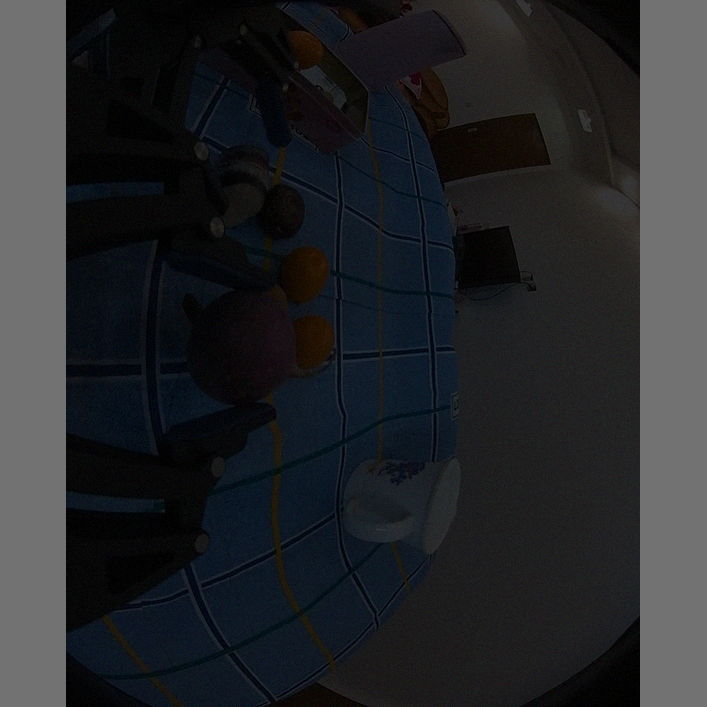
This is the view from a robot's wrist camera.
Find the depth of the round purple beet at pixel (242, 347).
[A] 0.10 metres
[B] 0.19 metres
[A] 0.10 metres
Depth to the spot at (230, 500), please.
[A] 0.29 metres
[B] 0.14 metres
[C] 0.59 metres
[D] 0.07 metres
[B] 0.14 metres
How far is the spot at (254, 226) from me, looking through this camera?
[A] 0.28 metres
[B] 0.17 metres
[B] 0.17 metres
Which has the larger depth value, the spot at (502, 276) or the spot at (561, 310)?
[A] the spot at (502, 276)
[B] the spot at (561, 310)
[A] the spot at (502, 276)
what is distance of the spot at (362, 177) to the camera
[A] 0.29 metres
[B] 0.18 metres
[A] 0.29 metres
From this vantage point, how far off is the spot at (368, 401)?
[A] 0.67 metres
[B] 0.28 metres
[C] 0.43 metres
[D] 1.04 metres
[B] 0.28 metres
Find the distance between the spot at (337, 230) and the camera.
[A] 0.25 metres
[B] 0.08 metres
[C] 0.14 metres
[A] 0.25 metres
